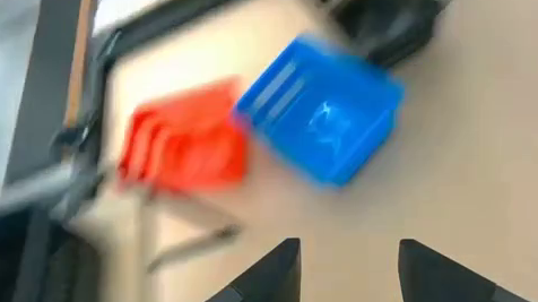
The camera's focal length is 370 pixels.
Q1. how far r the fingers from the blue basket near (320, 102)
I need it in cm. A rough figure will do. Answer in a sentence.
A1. The separation between the fingertips and the blue basket near (320, 102) measures 35cm.

